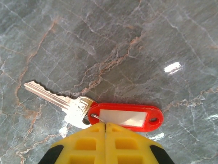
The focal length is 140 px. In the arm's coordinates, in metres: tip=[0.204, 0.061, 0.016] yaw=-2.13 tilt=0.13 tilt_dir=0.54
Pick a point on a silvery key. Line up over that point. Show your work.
Silvery key: pixel (58, 99)
Spot straight below the gripper: (107, 123)
Offset right in the image ≈ -0.033 m
Offset up in the image ≈ 0.017 m
Image right, in the arm's axes = (cos(yaw), sin(yaw)) = (cos(-2.13), sin(-2.13)) = (-0.531, -0.848)
Image up, in the arm's axes = (-sin(yaw), cos(yaw)) = (0.848, -0.531)
Move = offset right × image right + offset up × image up = -0.033 × (-0.531, -0.848) + 0.017 × (0.848, -0.531) = (0.032, 0.019) m
Goal = tip + move = (0.204, 0.061) + (0.032, 0.019) = (0.236, 0.080) m
Distance to move = √(0.032² + 0.019²) = 0.037 m
Lined up before moving (within 0.02 m)? 0.037 ≥ 0.02, so no
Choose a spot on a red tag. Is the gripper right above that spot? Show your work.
Red tag: pixel (126, 117)
Spot straight below the gripper: (107, 123)
Offset right in the image ≈ 0.012 m
Offset up in the image ≈ 0.009 m
Image right, in the arm's axes = (cos(yaw), sin(yaw)) = (cos(-2.13), sin(-2.13)) = (-0.531, -0.848)
Image up, in the arm's axes = (-sin(yaw), cos(yaw)) = (0.848, -0.531)
Move = offset right × image right + offset up × image up = 0.012 × (-0.531, -0.848) + 0.009 × (0.848, -0.531) = (0.001, -0.015) m
Goal = tip + move = (0.204, 0.061) + (0.001, -0.015) = (0.205, 0.046) m
Distance to move = √(0.001² + (-0.015)²) = 0.015 m
Lined up (within 0.02 m)? 0.015 < 0.02, so yes
